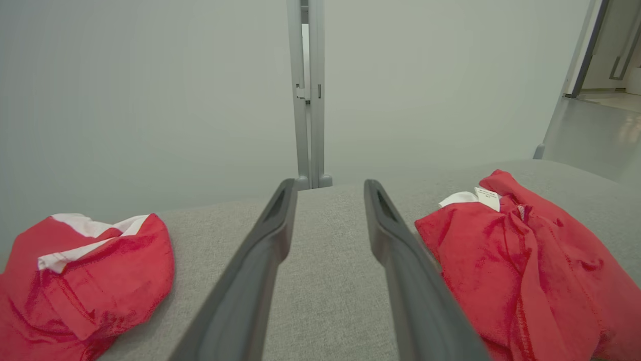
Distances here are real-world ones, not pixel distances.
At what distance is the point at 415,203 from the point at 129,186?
683 millimetres

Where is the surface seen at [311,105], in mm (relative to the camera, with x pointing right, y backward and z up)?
(-24, -664, 199)

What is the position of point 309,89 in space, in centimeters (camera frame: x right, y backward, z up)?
(-2.9, -64.9, 23.8)

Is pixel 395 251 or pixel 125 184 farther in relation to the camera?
pixel 125 184

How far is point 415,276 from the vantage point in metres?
0.068

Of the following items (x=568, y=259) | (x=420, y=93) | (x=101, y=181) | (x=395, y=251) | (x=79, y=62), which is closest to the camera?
(x=395, y=251)

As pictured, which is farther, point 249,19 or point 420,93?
point 420,93

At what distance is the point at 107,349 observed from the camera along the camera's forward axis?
0.645 feet

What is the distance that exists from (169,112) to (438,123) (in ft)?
2.537

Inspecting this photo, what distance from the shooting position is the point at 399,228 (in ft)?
0.273

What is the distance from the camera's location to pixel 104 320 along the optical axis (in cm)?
18.0

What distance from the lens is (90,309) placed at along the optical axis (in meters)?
0.206

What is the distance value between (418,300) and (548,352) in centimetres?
17.7

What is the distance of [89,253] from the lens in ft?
0.851

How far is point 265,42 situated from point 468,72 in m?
0.609

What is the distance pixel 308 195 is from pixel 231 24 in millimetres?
427

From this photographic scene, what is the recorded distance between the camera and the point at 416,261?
0.237ft

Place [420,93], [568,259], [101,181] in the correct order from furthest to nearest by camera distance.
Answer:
[420,93] > [101,181] > [568,259]

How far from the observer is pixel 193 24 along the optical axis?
522 millimetres

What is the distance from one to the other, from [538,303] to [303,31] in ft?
2.114

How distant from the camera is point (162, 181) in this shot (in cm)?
65.4

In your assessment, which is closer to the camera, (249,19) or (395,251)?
(395,251)

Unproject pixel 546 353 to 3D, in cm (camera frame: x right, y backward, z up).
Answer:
(14.8, -15.6, -11.4)
